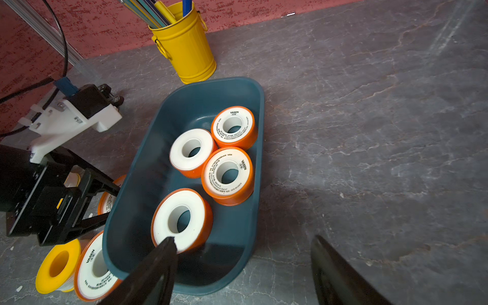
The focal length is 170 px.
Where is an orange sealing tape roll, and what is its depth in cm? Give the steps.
Position in the image: (236, 118)
Edges: (233, 146), (236, 106)
Size in the image = √((236 − 233)² + (146 − 106)²) = 40 px
True size ≈ 6.4 cm
Depth = focal length × true size / size in the image = 170 × 6.4 / 40 = 27.2 cm
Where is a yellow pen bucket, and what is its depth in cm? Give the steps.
Position in the image: (180, 40)
Edges: (164, 56), (204, 33)
Size in the image = √((204 − 164)² + (56 − 33)²) = 46 px
True size ≈ 9.0 cm
Depth = focal length × true size / size in the image = 170 × 9.0 / 46 = 33.3 cm
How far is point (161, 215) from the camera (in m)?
0.21
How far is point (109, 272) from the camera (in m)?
0.20
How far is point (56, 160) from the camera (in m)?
0.20
